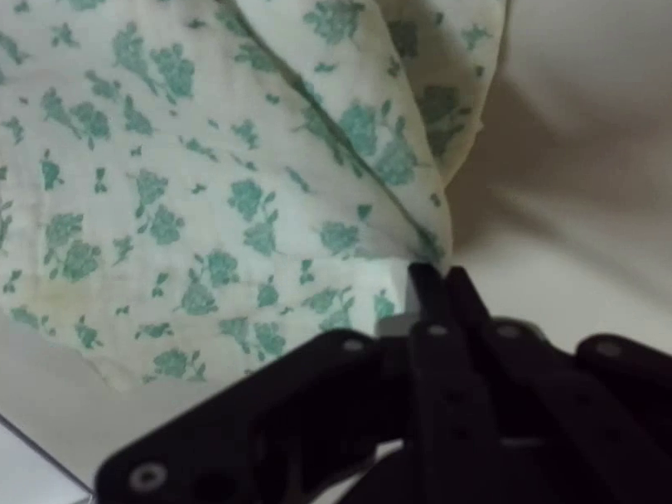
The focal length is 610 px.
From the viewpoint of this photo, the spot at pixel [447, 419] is 9.3 cm away.
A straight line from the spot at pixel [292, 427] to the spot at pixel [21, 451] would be 26.0 cm long.
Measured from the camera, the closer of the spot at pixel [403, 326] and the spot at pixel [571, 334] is the spot at pixel [403, 326].
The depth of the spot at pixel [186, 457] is 9.0 cm.
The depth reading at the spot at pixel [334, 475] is 11.9 cm.
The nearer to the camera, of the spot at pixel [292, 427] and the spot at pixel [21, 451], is the spot at pixel [292, 427].
